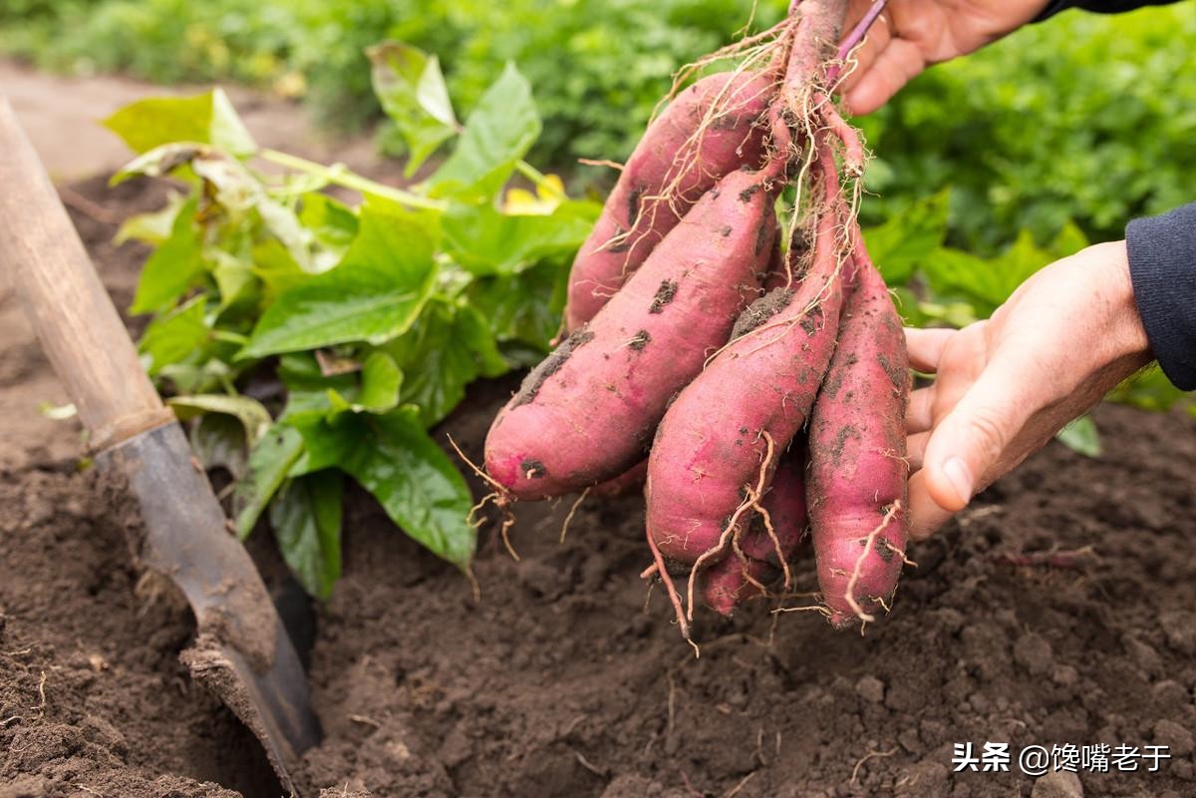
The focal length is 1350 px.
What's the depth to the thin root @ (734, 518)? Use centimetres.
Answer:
Approximately 58.1 centimetres.
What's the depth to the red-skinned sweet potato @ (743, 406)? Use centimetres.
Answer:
Approximately 58.8 centimetres.
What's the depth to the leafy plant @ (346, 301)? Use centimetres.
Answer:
Approximately 80.8 centimetres.
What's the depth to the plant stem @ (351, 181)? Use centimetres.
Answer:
Approximately 94.4 centimetres.
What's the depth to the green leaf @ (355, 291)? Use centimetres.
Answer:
Approximately 80.9 centimetres.
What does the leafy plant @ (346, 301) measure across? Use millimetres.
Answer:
roughly 309 millimetres
